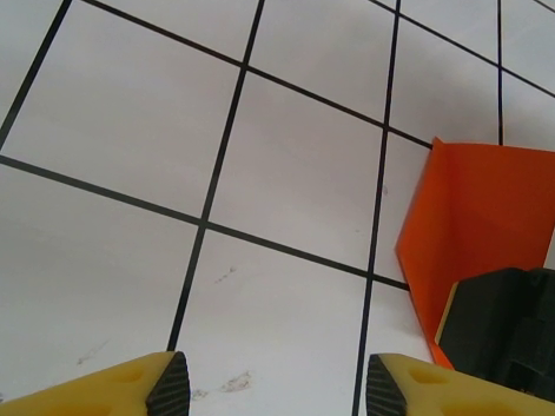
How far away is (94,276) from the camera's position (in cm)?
20.6

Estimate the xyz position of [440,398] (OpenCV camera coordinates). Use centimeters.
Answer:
(2.5, 2.9, 7.1)

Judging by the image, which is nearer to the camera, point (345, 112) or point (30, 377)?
point (30, 377)

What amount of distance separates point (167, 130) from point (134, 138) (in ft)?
0.058

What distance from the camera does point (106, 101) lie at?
23.3 centimetres

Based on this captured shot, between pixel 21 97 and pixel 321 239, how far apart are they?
166mm

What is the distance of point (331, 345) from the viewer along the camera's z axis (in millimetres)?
243

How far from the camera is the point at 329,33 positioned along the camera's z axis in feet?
1.008

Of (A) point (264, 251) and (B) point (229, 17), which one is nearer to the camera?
(A) point (264, 251)

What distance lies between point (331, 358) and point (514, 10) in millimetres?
348

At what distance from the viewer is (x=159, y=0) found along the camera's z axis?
0.860 feet

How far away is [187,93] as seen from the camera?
25.2 centimetres

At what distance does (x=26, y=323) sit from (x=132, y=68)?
5.32 inches

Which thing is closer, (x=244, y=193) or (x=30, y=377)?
(x=30, y=377)

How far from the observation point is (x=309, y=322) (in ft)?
0.792

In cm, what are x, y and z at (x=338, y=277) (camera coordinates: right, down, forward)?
(3.3, 3.8, 25.6)

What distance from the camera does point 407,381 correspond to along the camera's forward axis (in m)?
0.077
